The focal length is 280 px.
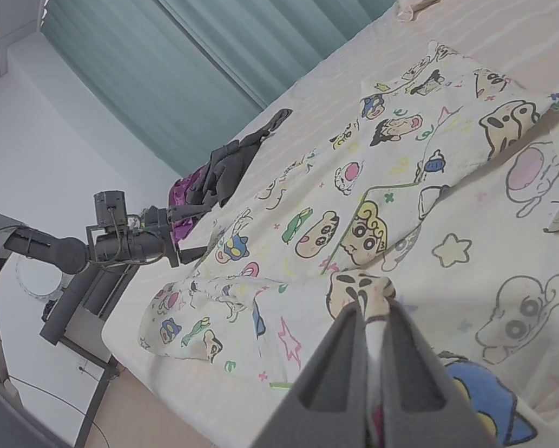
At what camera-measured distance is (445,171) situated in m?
0.161

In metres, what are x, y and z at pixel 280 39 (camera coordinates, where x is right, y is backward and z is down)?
(-0.052, -1.559, -1.145)

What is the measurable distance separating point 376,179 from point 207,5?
199.8 centimetres

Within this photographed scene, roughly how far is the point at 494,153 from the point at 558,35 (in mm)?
167

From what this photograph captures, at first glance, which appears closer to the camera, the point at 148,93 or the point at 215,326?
the point at 215,326

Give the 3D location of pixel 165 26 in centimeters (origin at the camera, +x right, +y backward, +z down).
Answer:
(-94.5, -177.7, -137.4)

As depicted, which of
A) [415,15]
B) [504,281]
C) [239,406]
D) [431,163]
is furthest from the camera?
[415,15]

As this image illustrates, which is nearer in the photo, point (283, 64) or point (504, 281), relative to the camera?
point (504, 281)

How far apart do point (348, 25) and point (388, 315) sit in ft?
5.707

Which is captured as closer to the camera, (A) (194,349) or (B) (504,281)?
(B) (504,281)

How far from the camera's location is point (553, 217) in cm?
9.4

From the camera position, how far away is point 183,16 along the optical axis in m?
1.675

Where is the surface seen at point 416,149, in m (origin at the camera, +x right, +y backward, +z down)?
(0.123, -0.228, -0.066)

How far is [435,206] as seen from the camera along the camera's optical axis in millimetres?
167

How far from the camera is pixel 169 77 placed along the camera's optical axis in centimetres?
213.2

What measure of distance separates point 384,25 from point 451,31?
503mm

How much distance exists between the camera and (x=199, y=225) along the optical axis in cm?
83.4

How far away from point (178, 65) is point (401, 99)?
224.3 cm

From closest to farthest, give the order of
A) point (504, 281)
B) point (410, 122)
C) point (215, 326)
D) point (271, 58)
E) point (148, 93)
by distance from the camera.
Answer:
point (504, 281), point (410, 122), point (215, 326), point (271, 58), point (148, 93)

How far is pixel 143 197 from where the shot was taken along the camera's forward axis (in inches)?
115.97

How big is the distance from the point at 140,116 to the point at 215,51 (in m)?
1.238

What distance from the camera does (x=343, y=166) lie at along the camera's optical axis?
310 mm

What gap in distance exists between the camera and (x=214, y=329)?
0.294 meters
